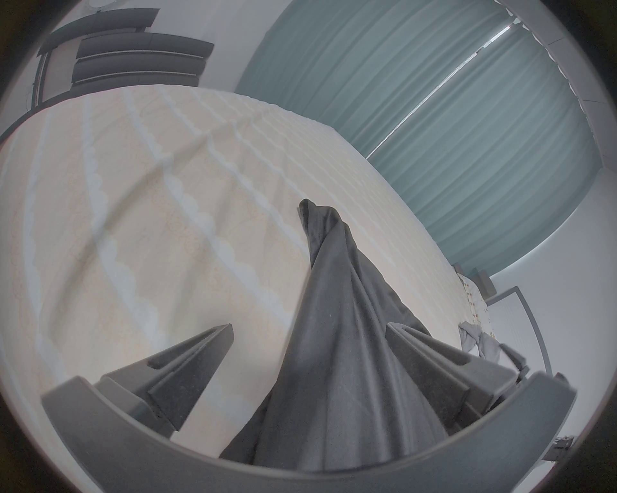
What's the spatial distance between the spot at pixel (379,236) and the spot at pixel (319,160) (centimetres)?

22.9 centimetres

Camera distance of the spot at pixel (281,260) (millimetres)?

153 millimetres

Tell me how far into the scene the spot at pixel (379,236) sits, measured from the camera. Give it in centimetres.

33.4 centimetres

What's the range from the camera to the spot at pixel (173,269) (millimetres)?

94 millimetres

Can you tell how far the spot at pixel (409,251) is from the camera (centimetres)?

42.4 centimetres

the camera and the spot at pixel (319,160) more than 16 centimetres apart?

yes

